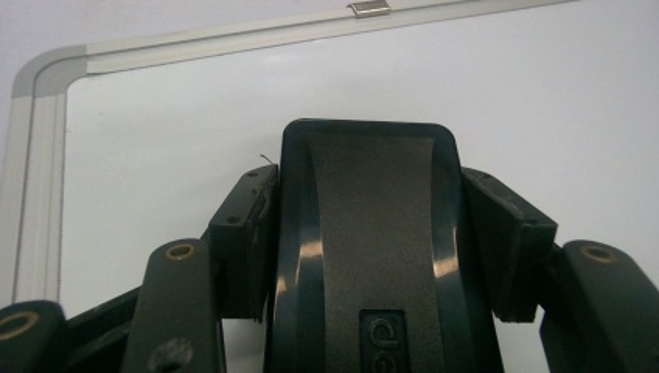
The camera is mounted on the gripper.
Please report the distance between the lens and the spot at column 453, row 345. roughly 2.6 inches
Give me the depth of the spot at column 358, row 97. roughly 5.7 inches
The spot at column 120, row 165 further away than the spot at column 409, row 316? yes
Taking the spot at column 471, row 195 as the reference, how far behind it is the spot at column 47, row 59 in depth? roughly 1.9 inches
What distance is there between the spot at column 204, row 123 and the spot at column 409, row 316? roughly 4.1 inches
